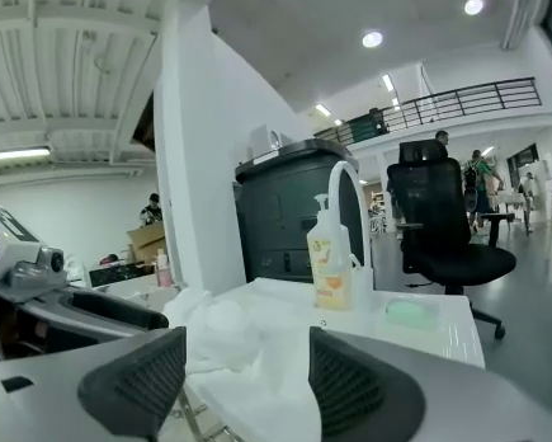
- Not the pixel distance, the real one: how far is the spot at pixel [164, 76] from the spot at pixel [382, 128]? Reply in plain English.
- Just about 6.04m.
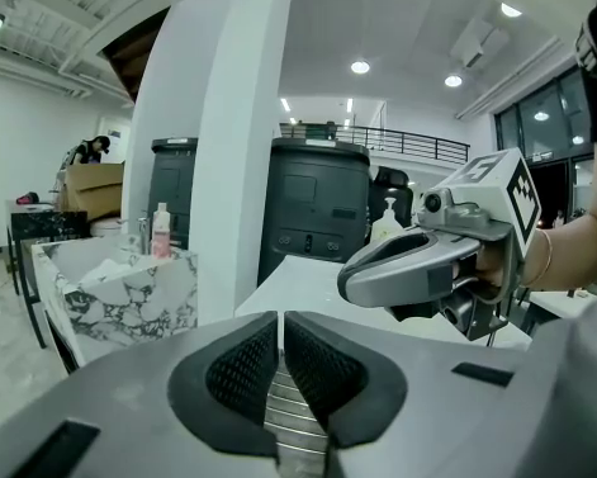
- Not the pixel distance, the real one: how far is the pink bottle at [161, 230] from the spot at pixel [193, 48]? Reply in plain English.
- Just about 1.37m.
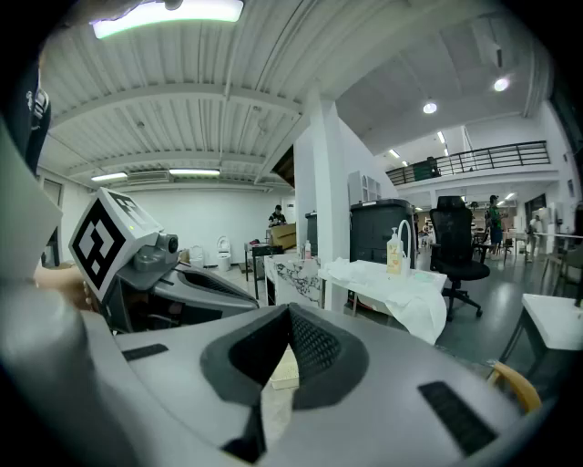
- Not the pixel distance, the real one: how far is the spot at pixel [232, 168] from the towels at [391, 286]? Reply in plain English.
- Just about 4.08m.
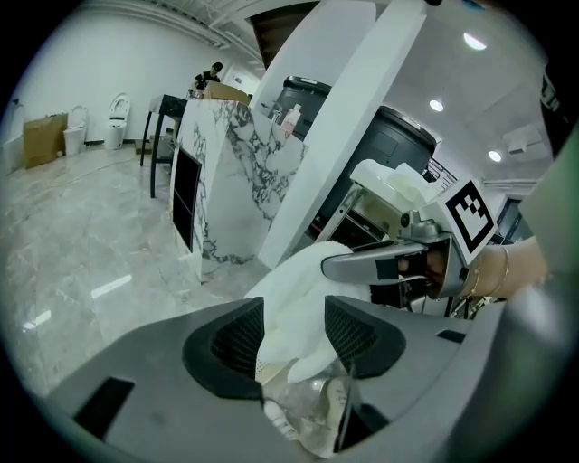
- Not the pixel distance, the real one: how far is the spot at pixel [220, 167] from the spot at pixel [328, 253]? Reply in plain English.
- Just about 0.39m.
